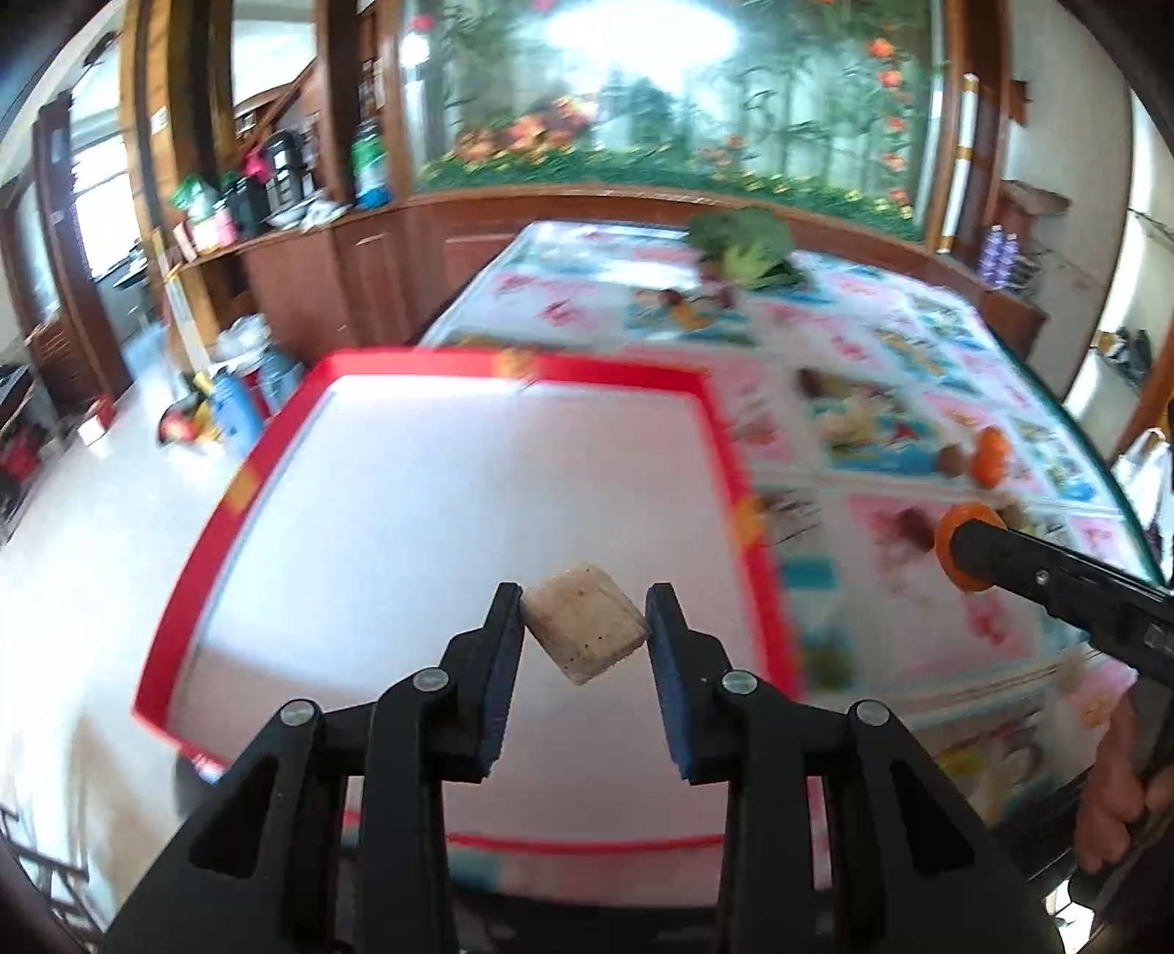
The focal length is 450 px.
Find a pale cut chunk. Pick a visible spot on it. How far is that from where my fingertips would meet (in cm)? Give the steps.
Where the fingertips would meet: at (581, 601), depth ≈ 13.1 cm
Pale cut chunk: at (580, 617), depth ≈ 10.1 cm
Ahead = object depth − fingertip depth = 10.1 − 13.1 = -3.0 cm
Right of the fingertips ≈ 0.0 cm
Down from the fingertips ≈ -0.4 cm
Straight-line distance = √(ahead² + right² + down²) = √((-3.0)² + 0.0² + (-0.4)²) = 3.0 cm
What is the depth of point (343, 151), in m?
1.001
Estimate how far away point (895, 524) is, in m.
0.225
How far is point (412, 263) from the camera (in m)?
1.297
